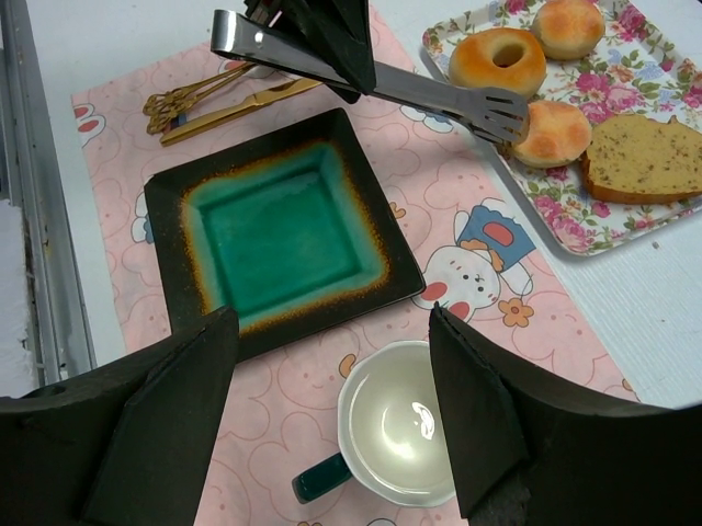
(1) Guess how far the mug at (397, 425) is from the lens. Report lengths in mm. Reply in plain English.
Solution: I'd estimate 312 mm.
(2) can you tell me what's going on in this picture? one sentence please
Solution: metal tongs reach toward baked goods on a floral tray, with an empty green and black plate and a cup sitting on a pink cartoon mat.
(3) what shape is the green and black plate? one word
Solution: square
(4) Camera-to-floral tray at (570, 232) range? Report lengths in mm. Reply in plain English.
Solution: Somewhere near 369 mm.
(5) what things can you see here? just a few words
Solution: plate, cup, tongs, breads, floral tray, gold utensils, pink mat
